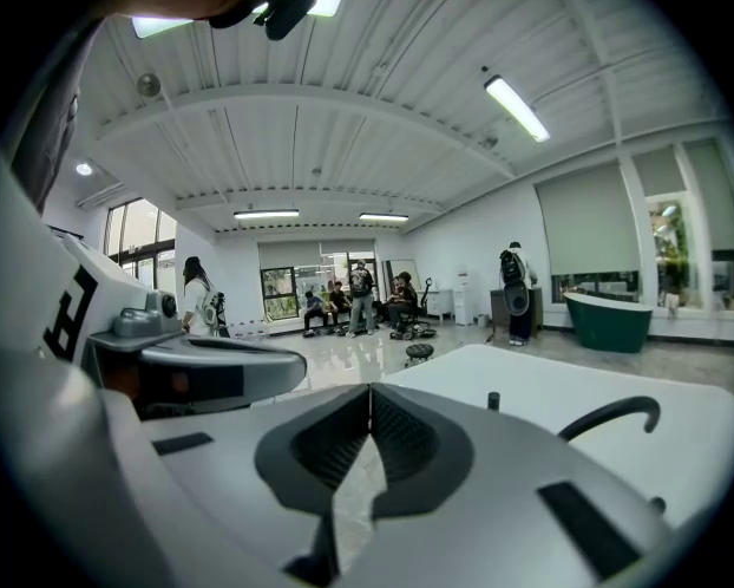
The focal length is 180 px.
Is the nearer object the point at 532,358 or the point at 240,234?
the point at 532,358

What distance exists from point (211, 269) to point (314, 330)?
3244mm

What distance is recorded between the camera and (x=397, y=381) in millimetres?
829

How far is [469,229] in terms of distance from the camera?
11.696ft

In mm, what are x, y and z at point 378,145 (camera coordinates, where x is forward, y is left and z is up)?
(2007, -141, 2003)

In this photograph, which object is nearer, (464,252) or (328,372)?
(328,372)

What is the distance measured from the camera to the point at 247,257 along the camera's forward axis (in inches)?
169.53

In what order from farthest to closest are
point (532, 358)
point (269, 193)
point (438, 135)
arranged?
1. point (269, 193)
2. point (438, 135)
3. point (532, 358)

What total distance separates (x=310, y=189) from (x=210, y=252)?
3394mm

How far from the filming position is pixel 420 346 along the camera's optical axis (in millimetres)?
2093

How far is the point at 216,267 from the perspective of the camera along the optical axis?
3952mm

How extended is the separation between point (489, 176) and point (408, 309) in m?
3.167

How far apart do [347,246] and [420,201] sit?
2.399 m

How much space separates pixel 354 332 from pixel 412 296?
58.17 inches

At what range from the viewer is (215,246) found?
3912 mm

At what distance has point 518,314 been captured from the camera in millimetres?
1943

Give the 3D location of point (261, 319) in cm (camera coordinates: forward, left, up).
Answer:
(446.3, 288.6, -68.8)

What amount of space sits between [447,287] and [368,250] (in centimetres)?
252.4

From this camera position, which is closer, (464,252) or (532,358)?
(532,358)

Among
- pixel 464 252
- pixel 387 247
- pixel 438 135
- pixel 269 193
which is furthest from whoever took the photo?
pixel 387 247

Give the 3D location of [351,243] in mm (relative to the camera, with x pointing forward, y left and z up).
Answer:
(5172, 475, 1488)

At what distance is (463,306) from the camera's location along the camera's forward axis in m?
3.447

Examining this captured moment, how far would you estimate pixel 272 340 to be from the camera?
400.1 cm
